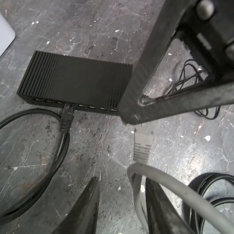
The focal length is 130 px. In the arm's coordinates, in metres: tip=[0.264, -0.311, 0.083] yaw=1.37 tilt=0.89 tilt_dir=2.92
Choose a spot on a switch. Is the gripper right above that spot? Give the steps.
Switch: at (75, 81)
Spot straight below the gripper: (118, 181)
Offset right in the picture ≈ -0.059 m
Offset up in the picture ≈ 0.113 m
Picture right, in the arm's axes = (cos(yaw), sin(yaw)) = (cos(1.37), sin(1.37)) = (0.199, 0.980)
Picture up, in the arm's axes = (-sin(yaw), cos(yaw)) = (-0.980, 0.199)
Move = offset right × picture right + offset up × picture up = -0.059 × (0.199, 0.980) + 0.113 × (-0.980, 0.199) = (-0.122, -0.035) m
Goal = tip + move = (0.264, -0.311) + (-0.122, -0.035) = (0.142, -0.346) m
Length of the move = √((-0.122)² + (-0.035)²) = 0.127 m
Lined up (within 0.02 m)? 0.127 ≥ 0.02, so no
